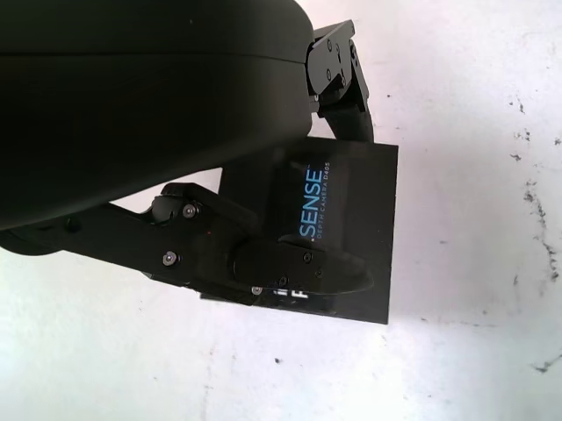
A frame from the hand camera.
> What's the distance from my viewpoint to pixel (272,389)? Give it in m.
0.22 metres
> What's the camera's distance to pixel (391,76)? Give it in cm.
25 centimetres
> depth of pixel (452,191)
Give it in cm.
23 centimetres
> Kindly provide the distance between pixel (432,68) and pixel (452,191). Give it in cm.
9 centimetres
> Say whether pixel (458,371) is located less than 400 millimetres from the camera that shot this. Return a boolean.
True
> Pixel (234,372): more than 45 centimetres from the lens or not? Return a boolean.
False
